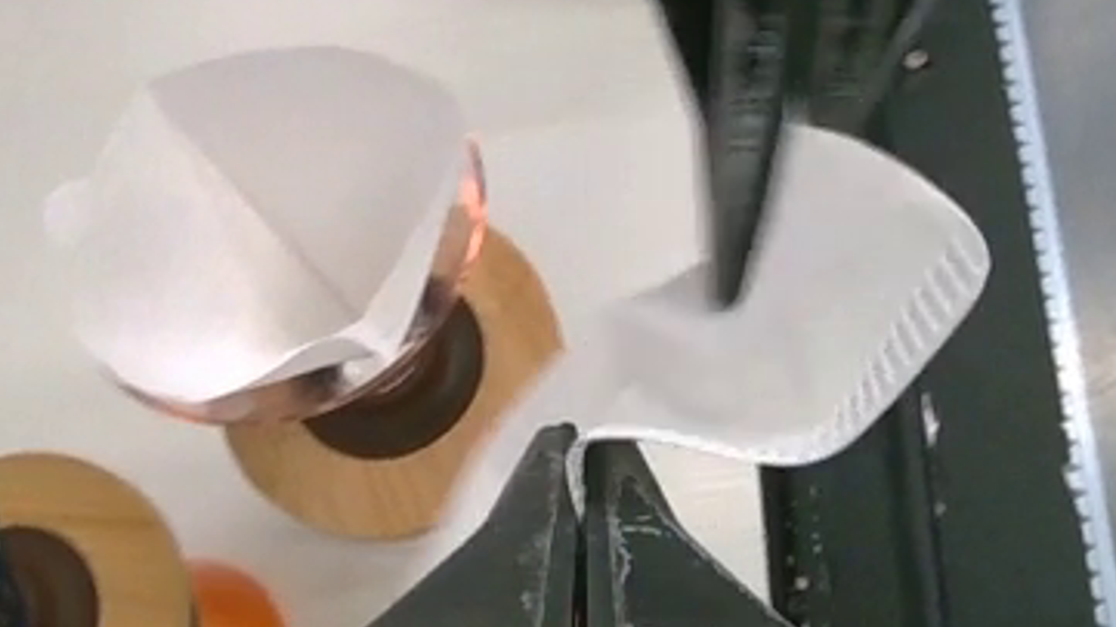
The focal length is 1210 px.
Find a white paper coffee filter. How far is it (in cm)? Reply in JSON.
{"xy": [248, 236], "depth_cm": 35.9}
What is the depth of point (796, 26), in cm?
13.5
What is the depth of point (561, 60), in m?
0.62
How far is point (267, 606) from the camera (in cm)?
52.4
